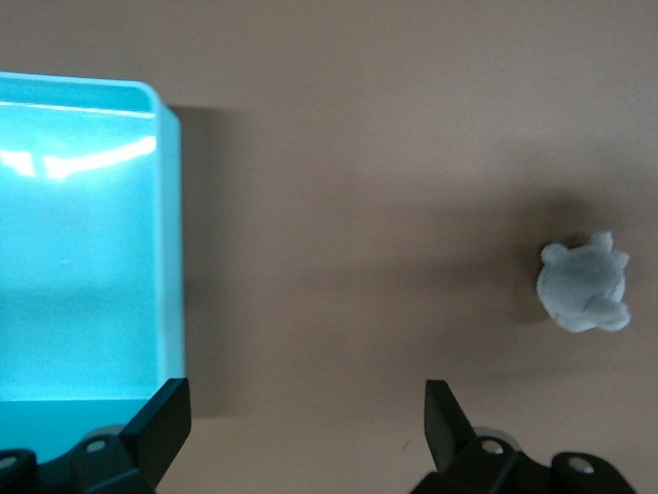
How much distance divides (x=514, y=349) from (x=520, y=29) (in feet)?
1.16

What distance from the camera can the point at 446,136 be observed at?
1.365ft

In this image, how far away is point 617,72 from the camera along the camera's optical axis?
0.42 m

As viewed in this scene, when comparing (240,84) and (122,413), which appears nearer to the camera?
(240,84)

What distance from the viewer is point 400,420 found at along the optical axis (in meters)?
0.48

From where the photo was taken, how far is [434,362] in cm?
46.9

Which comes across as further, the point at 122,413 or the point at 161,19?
the point at 122,413

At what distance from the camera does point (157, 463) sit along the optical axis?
12.5 centimetres

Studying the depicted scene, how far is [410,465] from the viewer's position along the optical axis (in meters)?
0.49

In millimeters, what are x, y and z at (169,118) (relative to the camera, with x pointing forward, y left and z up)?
(322, 132, 108)

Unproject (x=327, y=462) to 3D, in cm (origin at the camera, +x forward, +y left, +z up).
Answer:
(47.8, 0.6, -25.4)

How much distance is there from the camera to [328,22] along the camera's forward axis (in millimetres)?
379

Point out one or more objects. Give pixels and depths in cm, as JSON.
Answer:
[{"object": "table", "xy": [298, 237], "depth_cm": 41.7}, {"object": "toy", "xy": [584, 284], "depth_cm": 39.7}]

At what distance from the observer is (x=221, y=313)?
0.42 m

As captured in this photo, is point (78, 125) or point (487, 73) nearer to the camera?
point (78, 125)

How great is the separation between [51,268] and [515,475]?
1.441ft

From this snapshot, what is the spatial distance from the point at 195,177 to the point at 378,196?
0.610 ft

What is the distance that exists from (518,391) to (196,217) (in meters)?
0.43
